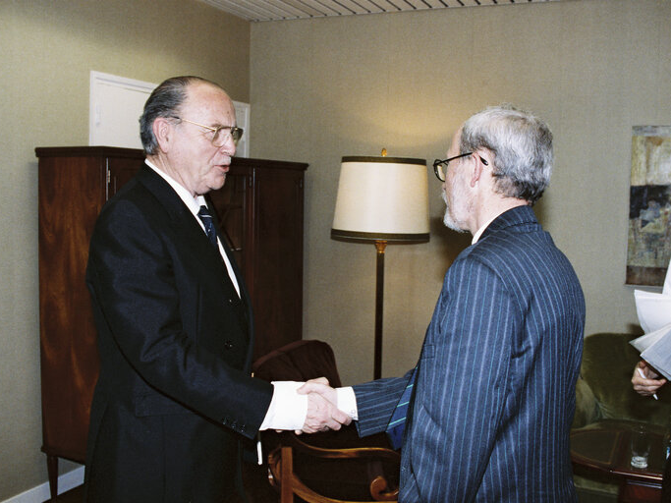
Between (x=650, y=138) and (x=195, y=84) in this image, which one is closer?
(x=195, y=84)

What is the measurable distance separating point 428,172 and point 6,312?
2.83 meters

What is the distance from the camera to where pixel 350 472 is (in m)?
3.06

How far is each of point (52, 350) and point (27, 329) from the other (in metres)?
0.18

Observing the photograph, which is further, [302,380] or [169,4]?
[169,4]

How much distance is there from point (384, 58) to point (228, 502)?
3.60 m

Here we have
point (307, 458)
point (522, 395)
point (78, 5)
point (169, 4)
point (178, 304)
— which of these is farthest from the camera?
point (169, 4)

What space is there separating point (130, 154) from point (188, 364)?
192 cm

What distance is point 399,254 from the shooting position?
4863 millimetres

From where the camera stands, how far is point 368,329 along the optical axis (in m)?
5.02

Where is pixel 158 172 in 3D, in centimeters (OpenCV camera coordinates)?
(-53, -24, 202)

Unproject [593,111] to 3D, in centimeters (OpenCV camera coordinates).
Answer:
(163, -88, 425)

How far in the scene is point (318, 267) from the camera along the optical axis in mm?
5155

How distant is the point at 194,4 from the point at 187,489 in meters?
3.67

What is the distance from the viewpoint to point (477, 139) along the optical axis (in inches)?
63.2

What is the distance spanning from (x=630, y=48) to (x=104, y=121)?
3.21 meters

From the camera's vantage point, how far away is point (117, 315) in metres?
1.76

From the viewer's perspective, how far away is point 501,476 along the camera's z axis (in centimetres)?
142

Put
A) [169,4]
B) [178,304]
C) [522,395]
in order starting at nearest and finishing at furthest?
1. [522,395]
2. [178,304]
3. [169,4]

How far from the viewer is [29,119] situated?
3490 mm

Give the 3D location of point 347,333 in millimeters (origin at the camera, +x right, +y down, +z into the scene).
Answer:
(89, 622, 5087)

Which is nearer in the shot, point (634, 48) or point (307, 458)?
point (307, 458)

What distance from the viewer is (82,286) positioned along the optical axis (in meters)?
3.41
